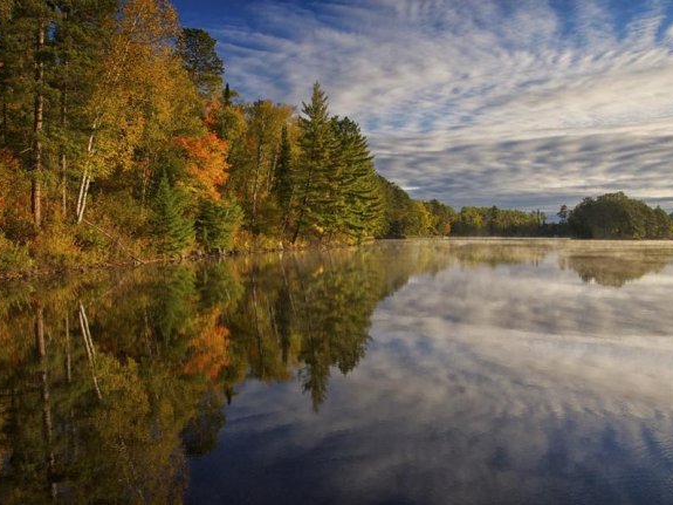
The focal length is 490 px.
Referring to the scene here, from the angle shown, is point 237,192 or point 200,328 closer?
point 200,328

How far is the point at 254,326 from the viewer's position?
1150 centimetres

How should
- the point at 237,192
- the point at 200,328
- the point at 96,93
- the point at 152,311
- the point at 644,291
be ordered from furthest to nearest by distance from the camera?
the point at 237,192 > the point at 96,93 > the point at 644,291 > the point at 152,311 > the point at 200,328

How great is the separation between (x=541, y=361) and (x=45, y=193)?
27323 millimetres

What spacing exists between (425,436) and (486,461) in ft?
2.52

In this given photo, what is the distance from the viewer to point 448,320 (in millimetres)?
12166

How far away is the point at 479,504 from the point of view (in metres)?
4.05

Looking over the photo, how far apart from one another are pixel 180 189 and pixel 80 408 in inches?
1189

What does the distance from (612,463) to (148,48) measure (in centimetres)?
2842

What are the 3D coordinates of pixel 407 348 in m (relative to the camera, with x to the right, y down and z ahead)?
(1.37, 1.84, 9.45)

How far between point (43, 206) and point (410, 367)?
25312mm

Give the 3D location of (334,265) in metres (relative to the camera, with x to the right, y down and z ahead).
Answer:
(-0.13, 0.79, 30.46)

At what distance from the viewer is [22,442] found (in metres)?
5.35

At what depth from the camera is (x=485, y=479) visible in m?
4.45

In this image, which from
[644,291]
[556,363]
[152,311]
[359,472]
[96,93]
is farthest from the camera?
[96,93]

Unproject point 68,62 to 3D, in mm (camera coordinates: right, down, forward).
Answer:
(-12733, -9016, 23813)

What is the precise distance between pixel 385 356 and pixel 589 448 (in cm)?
422

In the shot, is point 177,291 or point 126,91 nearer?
point 177,291

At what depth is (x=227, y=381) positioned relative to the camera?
7.55 m

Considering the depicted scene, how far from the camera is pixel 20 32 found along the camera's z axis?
22.9 metres

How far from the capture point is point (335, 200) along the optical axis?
51.6m

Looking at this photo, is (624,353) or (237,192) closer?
(624,353)

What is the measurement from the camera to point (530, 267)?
27.6 m
